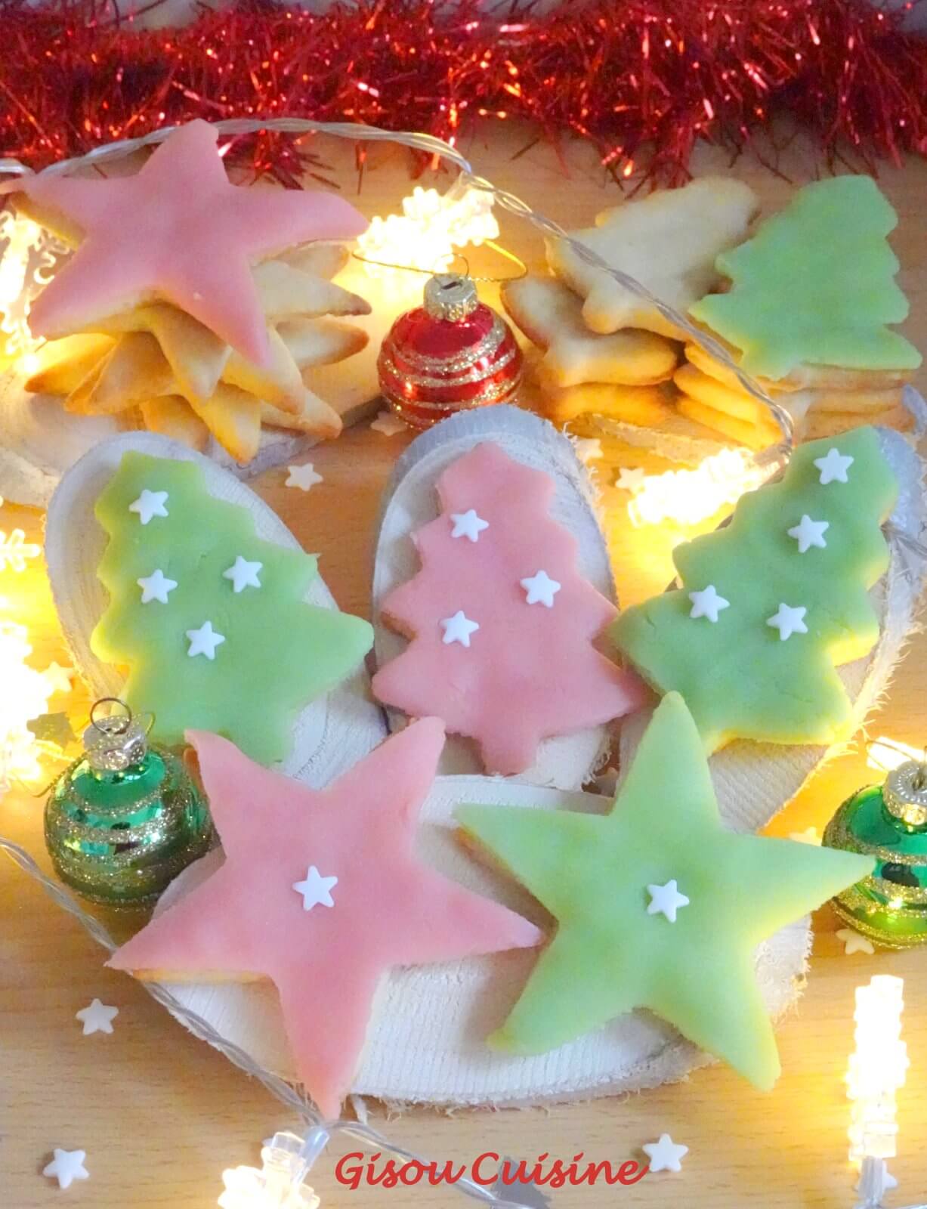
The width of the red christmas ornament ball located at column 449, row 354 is 3.0 cm.
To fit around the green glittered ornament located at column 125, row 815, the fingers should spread 2.9 cm.
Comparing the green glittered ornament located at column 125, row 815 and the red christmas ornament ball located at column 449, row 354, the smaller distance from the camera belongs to the green glittered ornament.
